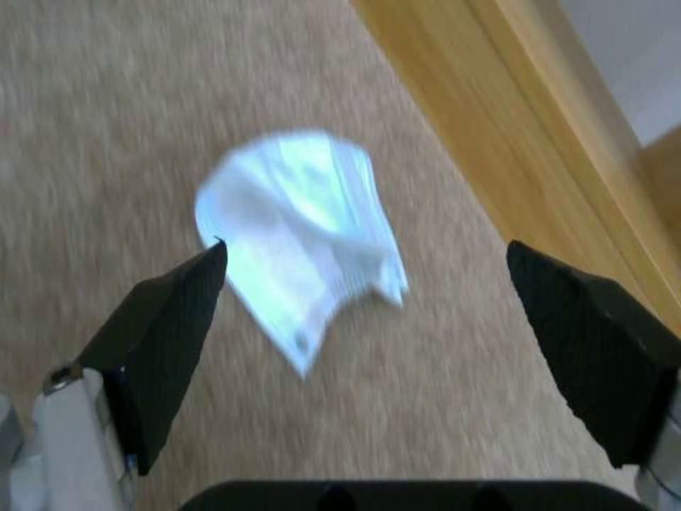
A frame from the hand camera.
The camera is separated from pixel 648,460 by 3 in.
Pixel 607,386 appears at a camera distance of 3 in.
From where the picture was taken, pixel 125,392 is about 3 in away.
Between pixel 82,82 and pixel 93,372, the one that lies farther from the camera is pixel 82,82.
